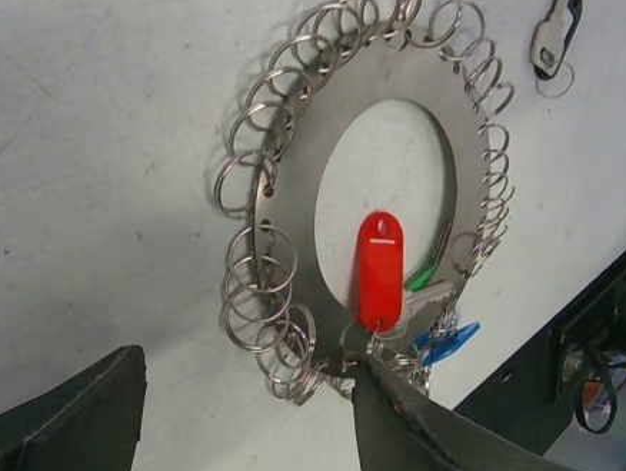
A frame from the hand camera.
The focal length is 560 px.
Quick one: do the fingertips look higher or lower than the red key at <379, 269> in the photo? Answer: The fingertips are lower in the photo.
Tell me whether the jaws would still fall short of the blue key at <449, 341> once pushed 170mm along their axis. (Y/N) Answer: N
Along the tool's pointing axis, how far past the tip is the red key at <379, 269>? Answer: Around 71mm to go.
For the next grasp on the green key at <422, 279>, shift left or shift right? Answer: The answer is right.
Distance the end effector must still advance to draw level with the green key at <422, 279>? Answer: Something like 88mm.
